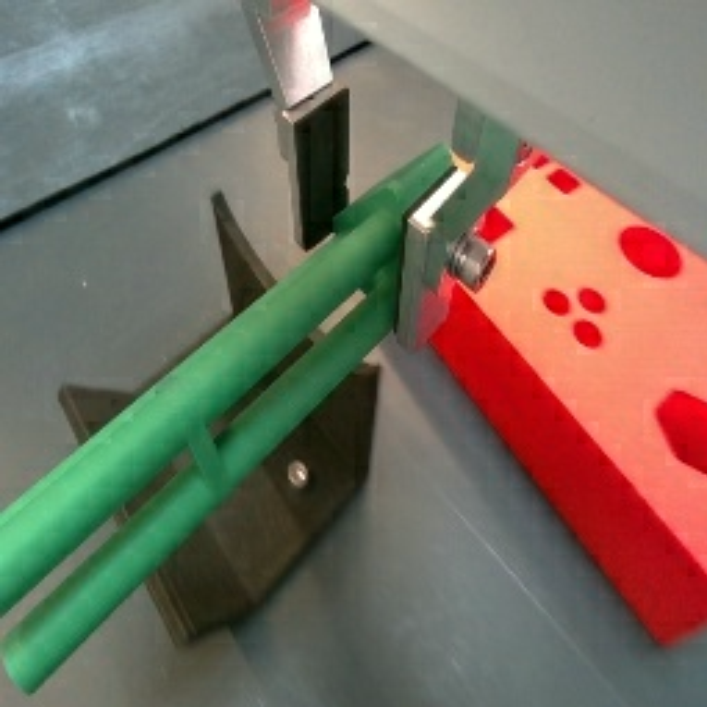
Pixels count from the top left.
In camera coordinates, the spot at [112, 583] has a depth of 0.107 m.
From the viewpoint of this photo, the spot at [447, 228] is 0.118 m away.
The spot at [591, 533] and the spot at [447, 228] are 0.162 m apart.
